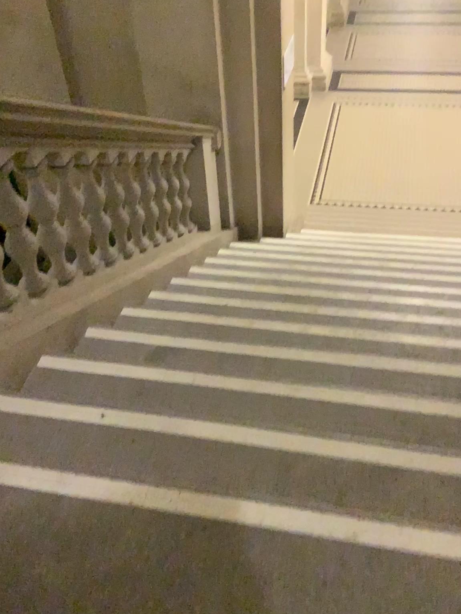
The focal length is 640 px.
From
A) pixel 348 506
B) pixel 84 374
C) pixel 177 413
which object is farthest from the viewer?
pixel 84 374

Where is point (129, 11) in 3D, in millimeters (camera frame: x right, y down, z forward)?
(-639, -1869, 4032)

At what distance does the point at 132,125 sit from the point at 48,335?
1.13 m

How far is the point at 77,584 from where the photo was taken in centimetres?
123

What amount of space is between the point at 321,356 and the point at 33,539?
133 centimetres

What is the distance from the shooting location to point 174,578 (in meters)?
1.23

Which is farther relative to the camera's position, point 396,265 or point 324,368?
point 396,265

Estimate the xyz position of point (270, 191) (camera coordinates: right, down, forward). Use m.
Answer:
(0.31, -0.91, 4.98)

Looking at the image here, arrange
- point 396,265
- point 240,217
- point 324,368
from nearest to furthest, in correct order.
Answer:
point 324,368 → point 396,265 → point 240,217

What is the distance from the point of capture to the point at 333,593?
118 cm

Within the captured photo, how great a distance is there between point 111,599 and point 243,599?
0.25 metres

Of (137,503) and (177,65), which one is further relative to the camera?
(177,65)

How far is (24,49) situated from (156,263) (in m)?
2.04

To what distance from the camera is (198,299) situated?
3121mm

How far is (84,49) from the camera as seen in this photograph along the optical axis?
4311 millimetres

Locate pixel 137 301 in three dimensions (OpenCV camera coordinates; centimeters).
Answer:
(-43, -2, 296)

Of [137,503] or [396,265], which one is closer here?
[137,503]

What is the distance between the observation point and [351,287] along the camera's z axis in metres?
3.45

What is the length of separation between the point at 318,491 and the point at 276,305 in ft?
5.71

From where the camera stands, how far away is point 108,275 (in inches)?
115

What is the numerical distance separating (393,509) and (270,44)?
3705 mm

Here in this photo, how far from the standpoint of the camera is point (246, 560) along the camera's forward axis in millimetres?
1240

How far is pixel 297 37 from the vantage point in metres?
4.76
